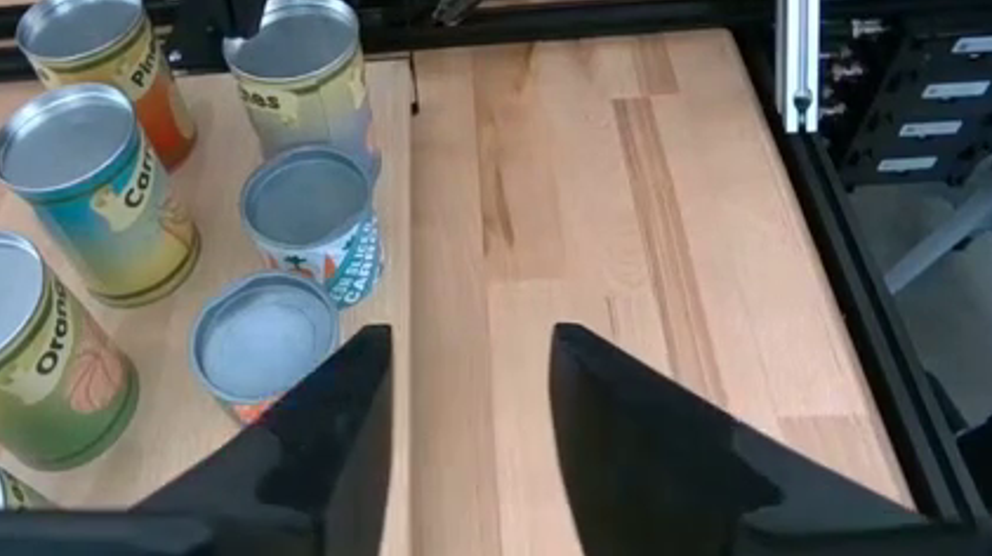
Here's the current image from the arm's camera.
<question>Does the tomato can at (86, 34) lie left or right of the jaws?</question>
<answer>Left, no doubt.</answer>
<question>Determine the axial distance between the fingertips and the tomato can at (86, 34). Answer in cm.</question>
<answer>Roughly 31.2 centimeters.</answer>
